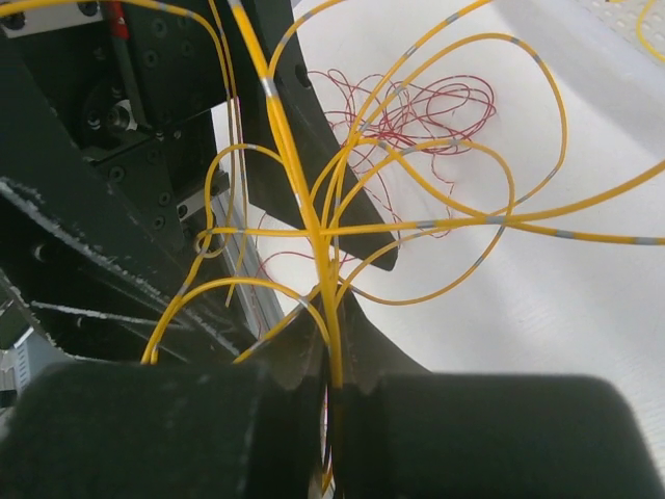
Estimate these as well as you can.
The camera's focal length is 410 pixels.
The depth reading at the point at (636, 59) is 349 millimetres.
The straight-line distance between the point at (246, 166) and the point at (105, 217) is 91 millimetres.
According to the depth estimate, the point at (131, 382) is 34 millimetres from the camera.
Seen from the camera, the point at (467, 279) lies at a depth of 377 millimetres.
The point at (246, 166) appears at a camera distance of 184 millimetres.
